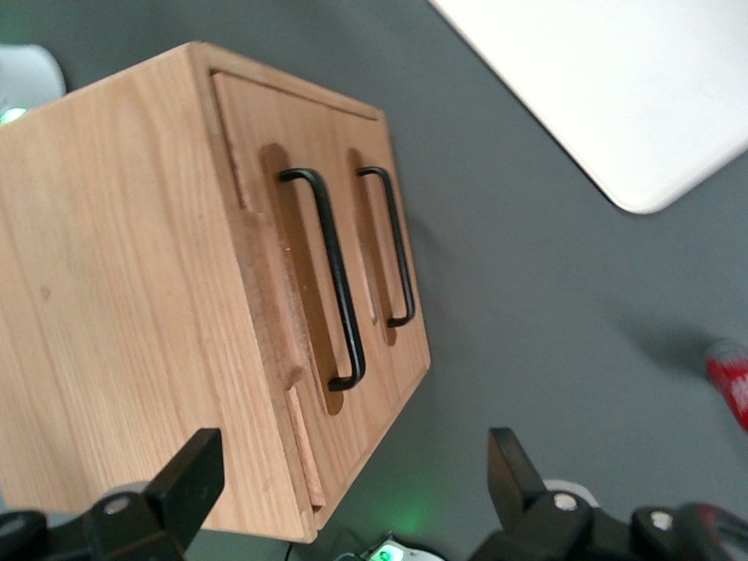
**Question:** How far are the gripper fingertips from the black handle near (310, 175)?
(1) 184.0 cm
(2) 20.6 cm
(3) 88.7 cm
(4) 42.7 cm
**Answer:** (2)

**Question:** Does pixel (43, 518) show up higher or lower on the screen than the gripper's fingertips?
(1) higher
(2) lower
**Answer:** (2)

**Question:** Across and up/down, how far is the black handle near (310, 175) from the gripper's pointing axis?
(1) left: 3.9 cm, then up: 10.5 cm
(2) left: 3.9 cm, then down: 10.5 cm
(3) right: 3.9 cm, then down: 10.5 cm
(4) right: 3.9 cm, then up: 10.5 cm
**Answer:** (1)

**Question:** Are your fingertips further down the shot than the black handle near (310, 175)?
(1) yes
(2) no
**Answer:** (1)

